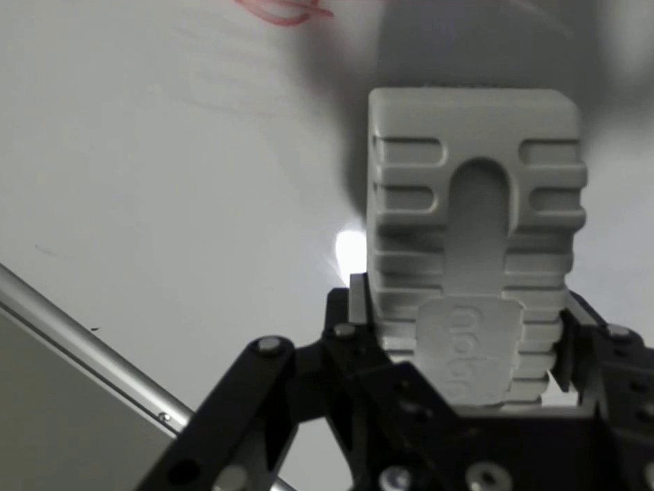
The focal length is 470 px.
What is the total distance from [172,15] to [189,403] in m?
0.19

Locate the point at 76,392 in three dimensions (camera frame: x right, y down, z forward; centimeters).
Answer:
(-13.0, 7.6, 25.6)

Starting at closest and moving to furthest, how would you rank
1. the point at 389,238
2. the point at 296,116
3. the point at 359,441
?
the point at 359,441 < the point at 389,238 < the point at 296,116

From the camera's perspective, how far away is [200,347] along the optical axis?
234mm

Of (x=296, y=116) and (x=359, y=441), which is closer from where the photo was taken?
(x=359, y=441)

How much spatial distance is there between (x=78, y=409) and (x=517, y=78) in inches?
10.41

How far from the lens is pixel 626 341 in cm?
11.7

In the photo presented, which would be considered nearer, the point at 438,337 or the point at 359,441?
the point at 359,441

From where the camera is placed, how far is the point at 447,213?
122 millimetres

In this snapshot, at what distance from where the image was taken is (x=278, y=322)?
8.71 inches

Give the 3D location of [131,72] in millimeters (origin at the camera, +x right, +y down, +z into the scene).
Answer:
(-68, -61, 171)

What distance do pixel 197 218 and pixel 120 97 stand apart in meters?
0.05

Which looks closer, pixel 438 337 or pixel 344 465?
pixel 438 337

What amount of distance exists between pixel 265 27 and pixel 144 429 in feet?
0.71

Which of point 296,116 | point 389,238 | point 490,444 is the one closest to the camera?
point 490,444

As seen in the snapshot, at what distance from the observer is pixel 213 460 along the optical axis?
83mm

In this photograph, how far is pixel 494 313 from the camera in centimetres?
13.3

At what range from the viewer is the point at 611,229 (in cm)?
17.8

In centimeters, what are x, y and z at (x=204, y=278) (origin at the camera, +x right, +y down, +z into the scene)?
(-5.4, 1.4, 21.2)

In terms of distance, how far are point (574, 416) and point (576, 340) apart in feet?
0.15

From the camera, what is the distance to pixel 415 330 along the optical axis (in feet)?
0.45

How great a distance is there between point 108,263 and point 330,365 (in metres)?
0.14

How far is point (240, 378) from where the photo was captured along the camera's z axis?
107 mm
